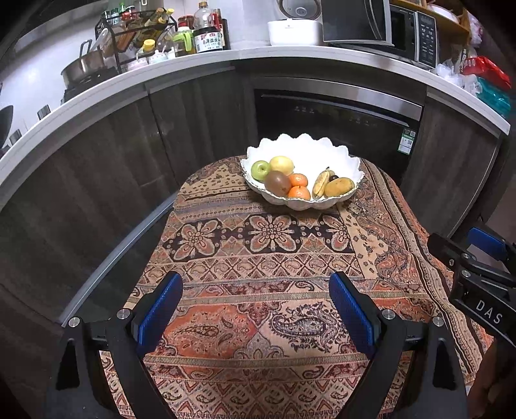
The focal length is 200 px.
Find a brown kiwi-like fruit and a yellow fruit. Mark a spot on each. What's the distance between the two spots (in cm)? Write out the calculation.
Brown kiwi-like fruit: pixel (277, 183), depth ≈ 39.8 cm
Yellow fruit: pixel (281, 165), depth ≈ 45.1 cm
Difference across the image ≈ 5.5 cm
Depth difference = 45.1 − 39.8 = 5.3 cm
Distance = √(difference across the image² + depth difference²) = √(5.5² + 5.3²) = 7.6 cm
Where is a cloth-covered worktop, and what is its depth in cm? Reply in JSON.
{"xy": [258, 258], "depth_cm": 34.0}
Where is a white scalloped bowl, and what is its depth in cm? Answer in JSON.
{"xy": [322, 151], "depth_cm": 49.9}
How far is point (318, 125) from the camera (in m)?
0.611
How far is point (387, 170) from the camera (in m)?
0.565
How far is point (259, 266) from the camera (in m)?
0.329
